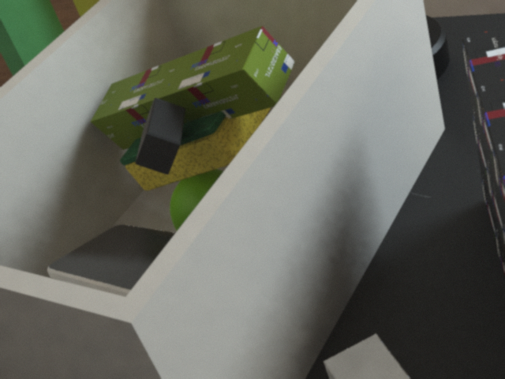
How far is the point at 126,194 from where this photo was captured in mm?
762

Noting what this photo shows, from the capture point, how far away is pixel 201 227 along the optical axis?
0.443 metres

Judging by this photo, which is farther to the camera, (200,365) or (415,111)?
(415,111)

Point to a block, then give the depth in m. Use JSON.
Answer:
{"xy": [161, 136], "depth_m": 0.580}

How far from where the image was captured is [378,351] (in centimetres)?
52.6

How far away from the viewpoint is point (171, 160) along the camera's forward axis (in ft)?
1.931

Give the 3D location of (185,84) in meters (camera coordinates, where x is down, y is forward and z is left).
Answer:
(-0.079, 0.624, 0.050)

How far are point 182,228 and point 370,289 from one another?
8.30 inches

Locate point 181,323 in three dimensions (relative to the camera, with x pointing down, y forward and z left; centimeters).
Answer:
(7.0, 43.7, 3.7)

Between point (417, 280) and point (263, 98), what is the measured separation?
17.1 cm

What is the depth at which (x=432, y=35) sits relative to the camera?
0.788 metres

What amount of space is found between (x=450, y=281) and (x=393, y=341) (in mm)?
65

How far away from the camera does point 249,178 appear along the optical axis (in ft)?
1.560

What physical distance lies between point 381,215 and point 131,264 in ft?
0.647

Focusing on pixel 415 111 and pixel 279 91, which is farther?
pixel 415 111

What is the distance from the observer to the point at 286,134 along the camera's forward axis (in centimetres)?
50.4

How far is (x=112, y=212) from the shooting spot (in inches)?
29.48

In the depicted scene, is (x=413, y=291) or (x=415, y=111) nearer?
(x=413, y=291)
